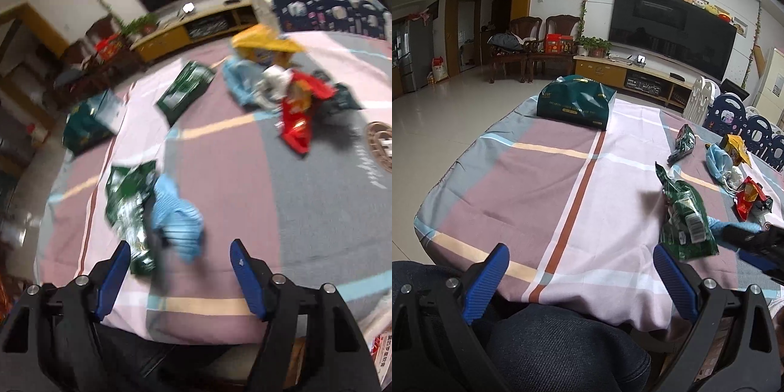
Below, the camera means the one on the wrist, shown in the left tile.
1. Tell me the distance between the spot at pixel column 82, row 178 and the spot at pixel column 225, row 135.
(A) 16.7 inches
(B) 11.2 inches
B
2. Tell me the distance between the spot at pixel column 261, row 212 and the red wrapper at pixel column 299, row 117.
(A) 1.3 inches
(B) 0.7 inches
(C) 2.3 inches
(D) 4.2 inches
D
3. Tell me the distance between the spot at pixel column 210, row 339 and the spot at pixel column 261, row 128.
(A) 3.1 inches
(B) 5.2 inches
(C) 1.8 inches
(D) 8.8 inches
D
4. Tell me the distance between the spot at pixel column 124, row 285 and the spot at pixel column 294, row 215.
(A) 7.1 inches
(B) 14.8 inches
A
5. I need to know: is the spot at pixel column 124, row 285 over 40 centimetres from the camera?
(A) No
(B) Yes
A
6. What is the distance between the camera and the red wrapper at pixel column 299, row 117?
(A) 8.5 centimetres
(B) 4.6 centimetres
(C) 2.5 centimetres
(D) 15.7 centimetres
D
